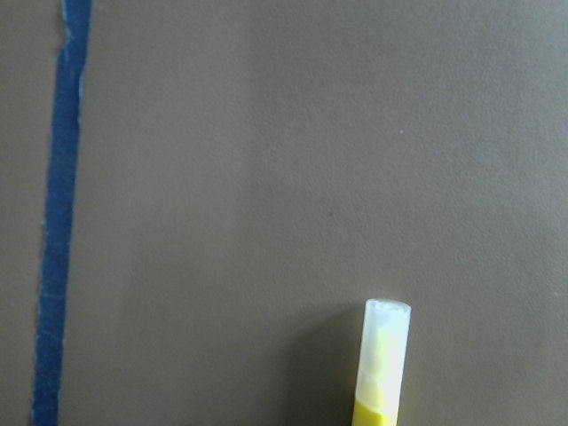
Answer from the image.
Relative to the camera, point <161, 219> sits at a depth of 14.6 cm.
Point <438, 60> has a depth from the camera of 14.3 cm.
From the viewpoint of this photo, point <190, 270> is 14.8 cm away.
As the crow flies, point <214, 224> to point <190, 270> is 1.9 cm.
Straight-line distance, point <438, 73> to point <438, 60>: 0.4 cm.
The camera is separated from point <38, 352> by 15.0 cm.
